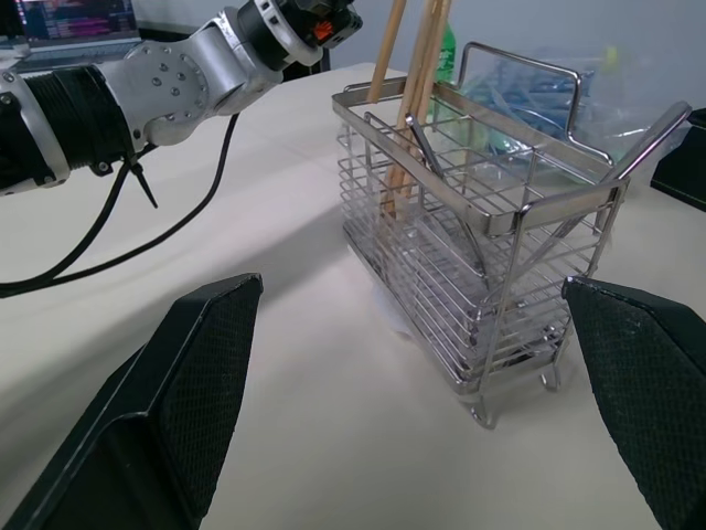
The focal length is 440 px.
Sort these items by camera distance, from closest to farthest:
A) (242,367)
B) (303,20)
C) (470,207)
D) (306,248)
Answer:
(242,367)
(470,207)
(303,20)
(306,248)

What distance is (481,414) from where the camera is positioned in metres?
0.271

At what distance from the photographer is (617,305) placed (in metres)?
0.081

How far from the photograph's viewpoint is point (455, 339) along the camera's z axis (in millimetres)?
284

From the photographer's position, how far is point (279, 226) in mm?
453

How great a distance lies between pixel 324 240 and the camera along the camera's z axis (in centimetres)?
43.2

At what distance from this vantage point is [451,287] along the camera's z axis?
0.271 metres

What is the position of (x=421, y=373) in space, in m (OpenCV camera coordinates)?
(0.051, 0.075, 0.298)

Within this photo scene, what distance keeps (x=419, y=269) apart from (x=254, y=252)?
7.42 inches

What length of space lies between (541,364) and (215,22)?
0.317 m

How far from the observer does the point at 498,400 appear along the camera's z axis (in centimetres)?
27.9

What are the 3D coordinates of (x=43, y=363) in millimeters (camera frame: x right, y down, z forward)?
(-225, 74, 320)

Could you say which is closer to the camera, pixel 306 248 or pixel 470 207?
pixel 470 207

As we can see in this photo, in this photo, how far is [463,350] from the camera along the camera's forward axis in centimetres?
26.9

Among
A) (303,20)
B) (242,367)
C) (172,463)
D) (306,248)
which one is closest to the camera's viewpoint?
(172,463)

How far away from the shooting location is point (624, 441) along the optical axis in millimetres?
78

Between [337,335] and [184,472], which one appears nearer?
[184,472]

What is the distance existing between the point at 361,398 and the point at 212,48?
0.252m

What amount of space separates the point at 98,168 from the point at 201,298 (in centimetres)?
23.6

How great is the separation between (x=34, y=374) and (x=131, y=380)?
32.6cm

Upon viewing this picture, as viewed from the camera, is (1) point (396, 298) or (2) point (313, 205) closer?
(1) point (396, 298)

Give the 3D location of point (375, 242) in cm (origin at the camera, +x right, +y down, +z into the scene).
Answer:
(2.4, -1.8, 36.2)

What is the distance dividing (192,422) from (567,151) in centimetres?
24.0
